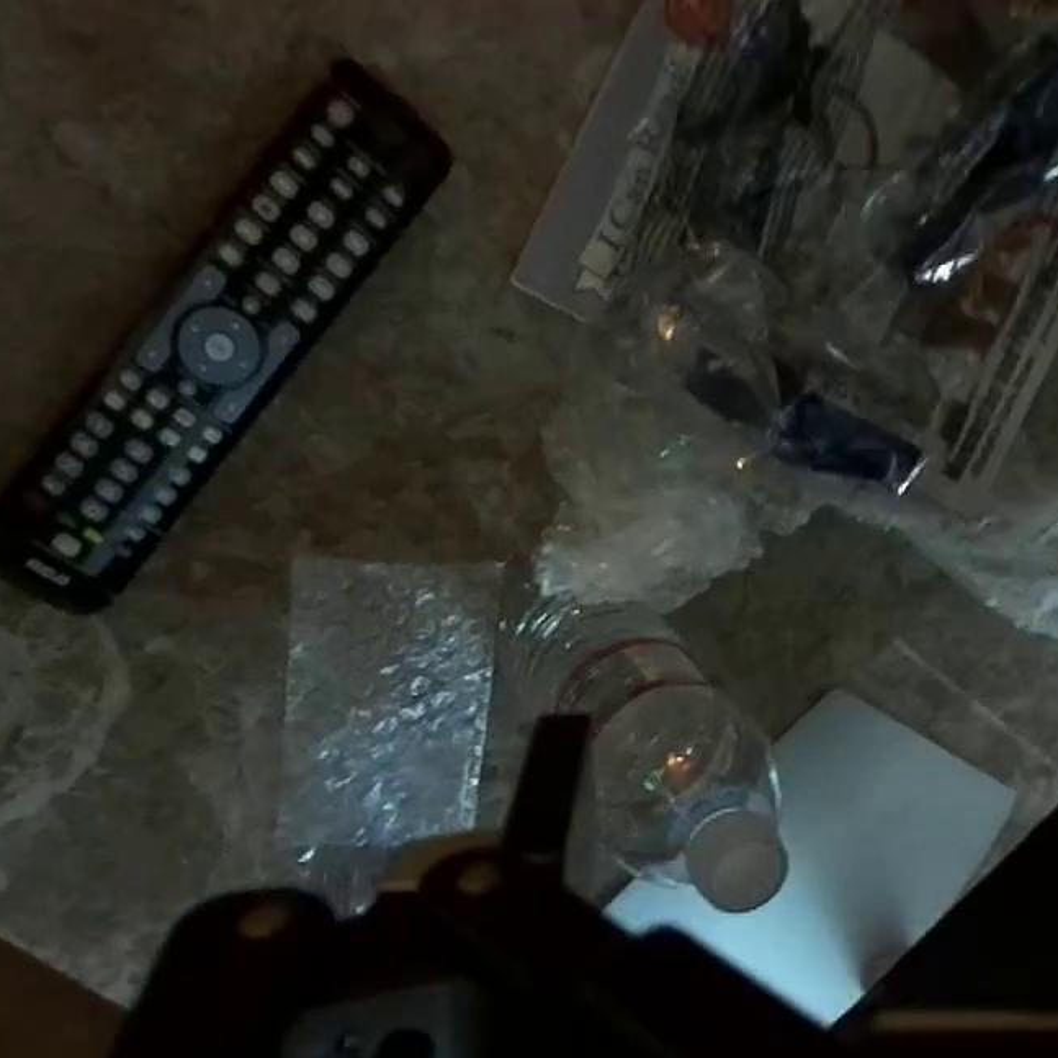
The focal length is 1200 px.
Looking through the camera, the black remote near (352, 169) is about 39.7 centimetres away.
The object referred to as the black remote near (352, 169) is roughly 21.0 centimetres long.
